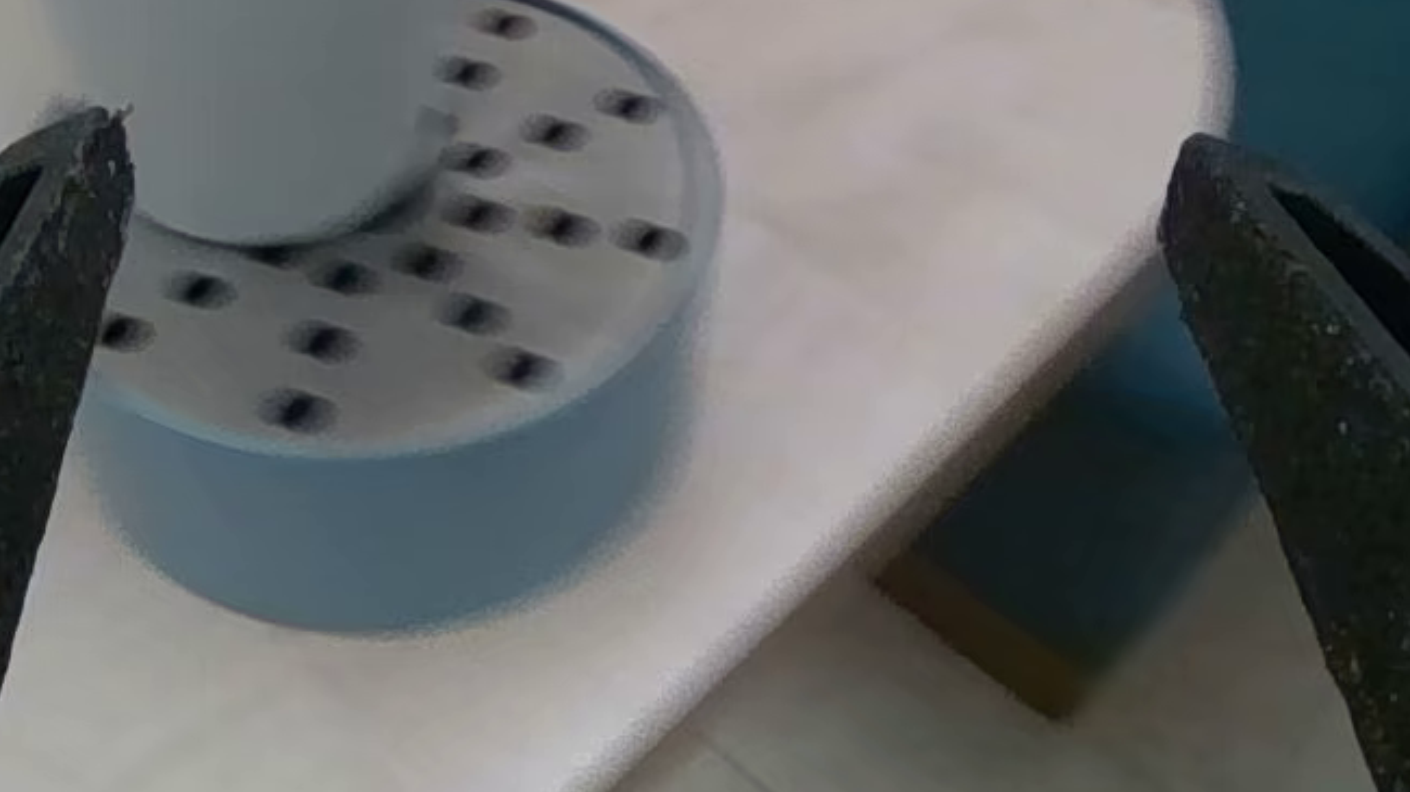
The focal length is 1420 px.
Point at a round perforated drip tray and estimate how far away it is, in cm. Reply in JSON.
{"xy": [389, 396], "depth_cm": 22.1}
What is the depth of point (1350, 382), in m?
0.10
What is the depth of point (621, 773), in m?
0.23
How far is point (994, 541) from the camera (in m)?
0.88
